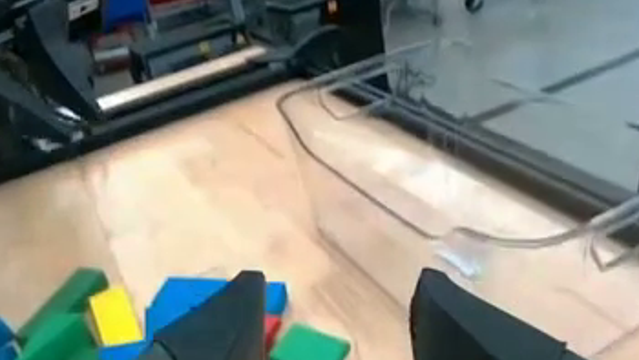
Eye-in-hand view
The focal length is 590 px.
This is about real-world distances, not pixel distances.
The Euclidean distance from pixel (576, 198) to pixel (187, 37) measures 206.6cm.
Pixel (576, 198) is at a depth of 43.0cm.
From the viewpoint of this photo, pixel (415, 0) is 390.3cm away.
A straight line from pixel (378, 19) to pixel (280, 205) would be 236.4cm long.
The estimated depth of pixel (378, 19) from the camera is 273.6cm.
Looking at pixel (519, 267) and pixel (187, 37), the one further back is pixel (187, 37).
